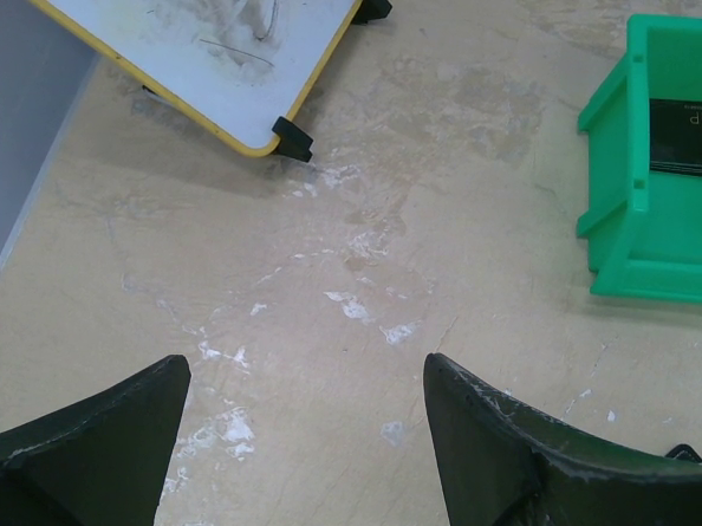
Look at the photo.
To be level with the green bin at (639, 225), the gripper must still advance 13.0 centimeters.
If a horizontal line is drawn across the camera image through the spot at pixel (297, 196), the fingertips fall below it.
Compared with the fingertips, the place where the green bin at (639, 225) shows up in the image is higher.
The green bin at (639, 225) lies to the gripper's right.
